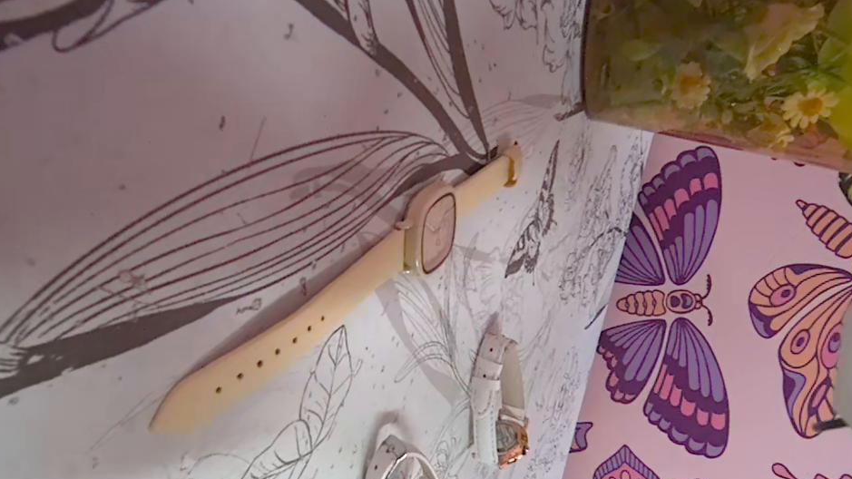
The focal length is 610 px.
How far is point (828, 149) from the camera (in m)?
0.35
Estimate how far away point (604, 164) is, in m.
0.51
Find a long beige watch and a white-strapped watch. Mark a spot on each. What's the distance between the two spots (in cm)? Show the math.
Long beige watch: pixel (417, 249), depth ≈ 23.1 cm
White-strapped watch: pixel (495, 393), depth ≈ 34.0 cm
Offset across the image ≈ 8.4 cm
Depth offset = 34.0 − 23.1 = 10.9 cm
Distance = √(offset across the image² + depth offset²) = √(8.4² + 10.9²) = 13.8 cm
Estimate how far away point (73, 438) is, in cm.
13.0
